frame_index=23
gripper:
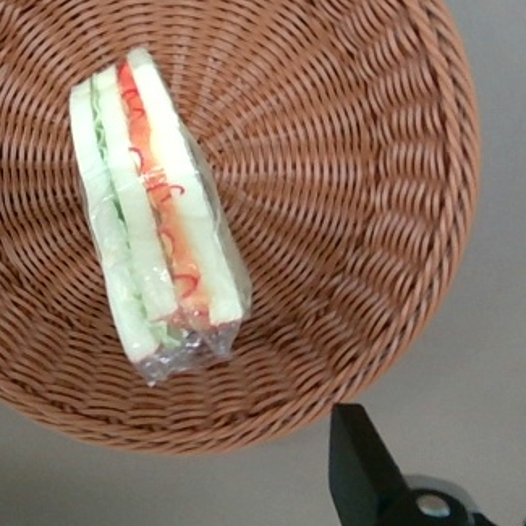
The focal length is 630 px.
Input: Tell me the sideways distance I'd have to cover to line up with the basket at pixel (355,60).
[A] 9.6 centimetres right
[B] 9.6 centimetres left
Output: A
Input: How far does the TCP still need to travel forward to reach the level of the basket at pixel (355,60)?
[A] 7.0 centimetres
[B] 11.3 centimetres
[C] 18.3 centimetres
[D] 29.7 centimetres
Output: C
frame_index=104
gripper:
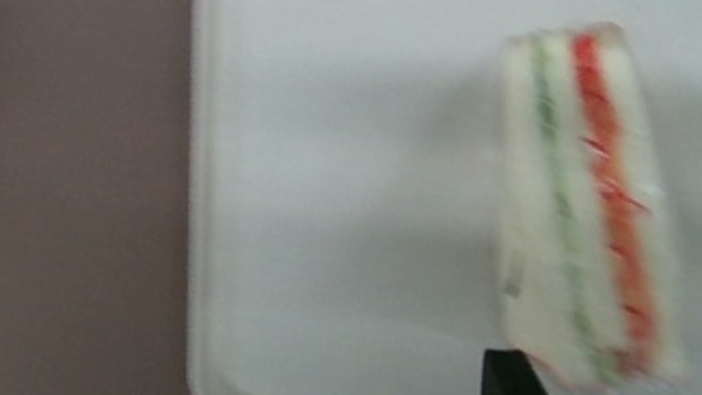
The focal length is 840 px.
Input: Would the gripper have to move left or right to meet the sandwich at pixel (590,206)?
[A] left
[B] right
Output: B
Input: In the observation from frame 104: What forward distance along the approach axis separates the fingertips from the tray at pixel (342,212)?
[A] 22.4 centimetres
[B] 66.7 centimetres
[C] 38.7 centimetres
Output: A
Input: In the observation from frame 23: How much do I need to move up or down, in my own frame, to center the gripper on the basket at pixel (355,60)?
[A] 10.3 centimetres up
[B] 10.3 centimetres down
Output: A
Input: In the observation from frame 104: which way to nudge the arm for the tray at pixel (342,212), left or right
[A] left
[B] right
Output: B
